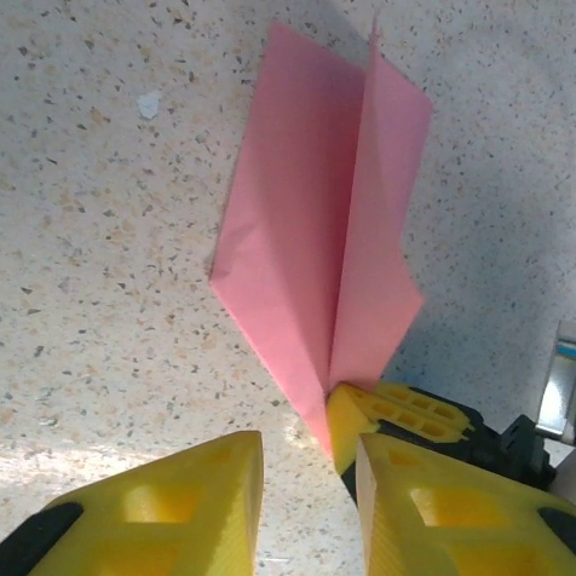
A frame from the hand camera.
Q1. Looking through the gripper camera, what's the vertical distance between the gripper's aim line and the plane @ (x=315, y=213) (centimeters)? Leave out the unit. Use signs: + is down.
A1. -0.4

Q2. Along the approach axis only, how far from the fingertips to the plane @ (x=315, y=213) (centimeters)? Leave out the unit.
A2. 13.8

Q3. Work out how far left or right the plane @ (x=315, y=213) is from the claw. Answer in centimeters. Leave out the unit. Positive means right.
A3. 0.2

